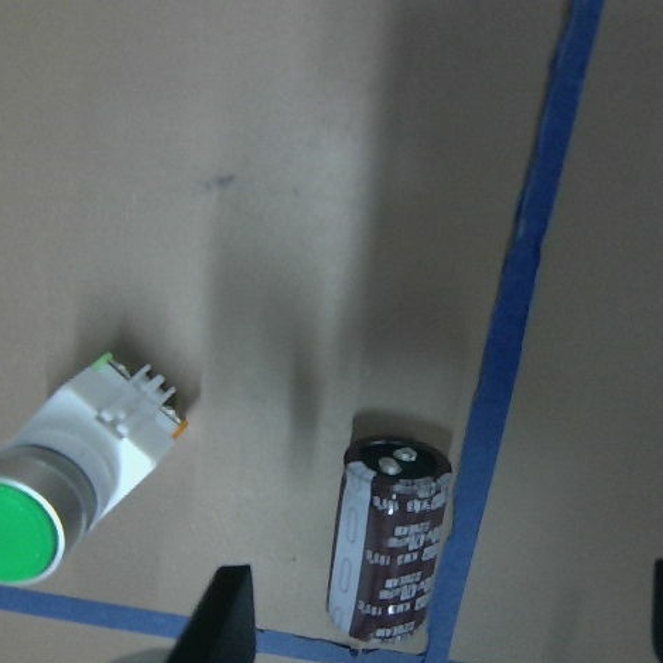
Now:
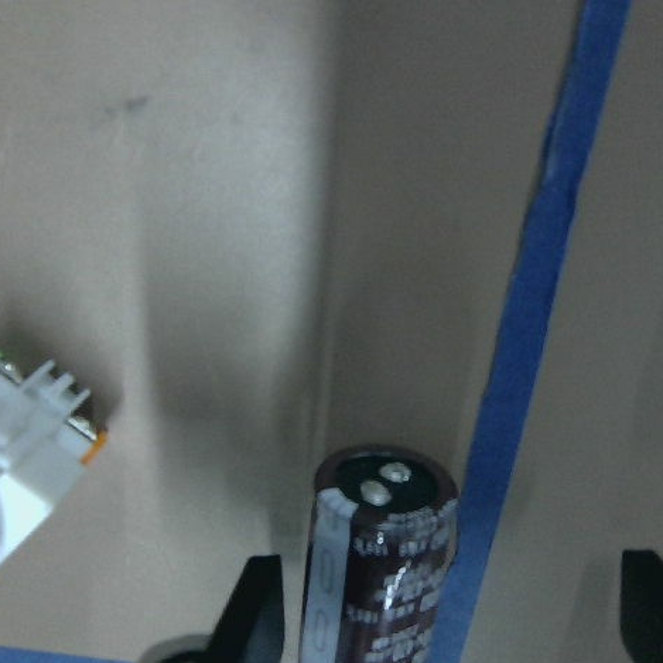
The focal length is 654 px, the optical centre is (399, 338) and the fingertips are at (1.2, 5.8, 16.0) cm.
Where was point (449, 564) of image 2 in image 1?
[446, 532]
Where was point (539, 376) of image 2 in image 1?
[516, 384]
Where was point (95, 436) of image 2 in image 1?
[179, 420]
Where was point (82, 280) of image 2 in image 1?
[176, 305]
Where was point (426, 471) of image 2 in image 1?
[428, 454]
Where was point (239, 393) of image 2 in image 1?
[287, 395]
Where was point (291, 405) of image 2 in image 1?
[327, 404]
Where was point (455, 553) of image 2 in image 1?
[452, 525]
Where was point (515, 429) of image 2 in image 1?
[498, 426]
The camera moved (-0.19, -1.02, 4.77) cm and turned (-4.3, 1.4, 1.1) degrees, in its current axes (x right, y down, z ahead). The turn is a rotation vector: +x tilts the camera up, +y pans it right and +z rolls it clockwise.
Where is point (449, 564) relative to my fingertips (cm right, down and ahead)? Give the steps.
In image 1: (446, 532)
Lens distortion: small
Without the rotation = (446, 532) rotated by (4.3, -1.4, -1.1) degrees = (432, 479)
Shift in y = 479 - 564 = -85 px
Pixels from centre = 479 - 338 = 141 px
Depth = (focal length * move down - pixels from centre * move ahead) / shift = (654 * (-1.02) - 141 * 4.77) / (-85) = (-667.08 - 672.57) / (-85) = -1339.65 / (-85) = 15.8 cm
Right of the camera = (x - centre x) * depth / focal length = (449 - 399) * 15.8 / 654 = 1.2 cm
Down from the camera = (y - centre y) * depth / focal length = (564 - 338) * 15.8 / 654 = 5.5 cm
Offset = (right, down, depth) - fingertips = (1.2, 5.5, 15.8) - (1.2, 5.8, 16.0) = (0.0, -0.3, -0.2) cm
Is that point where the fingertips would close? yes
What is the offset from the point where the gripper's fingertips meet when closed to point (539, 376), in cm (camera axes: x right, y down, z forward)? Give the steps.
In image 1: (516, 384)
Lens distortion: small
Without the rotation = (516, 384) rotated by (4.3, -1.4, -1.1) degrees = (500, 333)
Shift in y = 333 - 376 = -43 px
Pixels from centre = 333 - 338 = -5 px
Depth = (focal length * move down - pixels from centre * move ahead) / shift = (654 * (-1.02) - (-5) * 4.77) / (-43) = (-667.08 - (-23.85)) / (-43) = -643.23 / (-43) = 15.0 cm
Right of the camera = (x - centre x) * depth / focal length = (539 - 399) * 15.0 / 654 = 3.2 cm
Down from the camera = (y - centre y) * depth / focal length = (376 - 338) * 15.0 / 654 = 0.9 cm
Offset = (right, down, depth) - fingertips = (3.2, 0.9, 15.0) - (1.2, 5.8, 16.0) = (2.0, -4.9, -1.0) cm
Is that point where the fingertips would close? no
